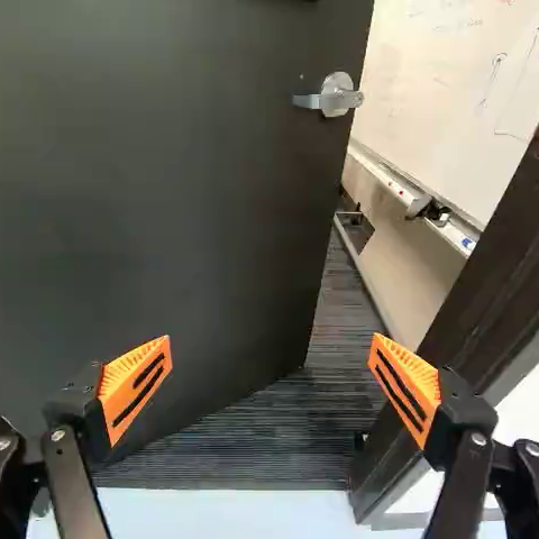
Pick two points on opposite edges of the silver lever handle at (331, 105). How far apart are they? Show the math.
True size ≈ 7.1 cm
Edges: (321, 87), (338, 116)
Apparent size = √((338 - 321)² + (116 - 87)²) = 34 px
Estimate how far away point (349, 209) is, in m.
2.62
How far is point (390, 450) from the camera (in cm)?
56.5
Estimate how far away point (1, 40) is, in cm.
31.5
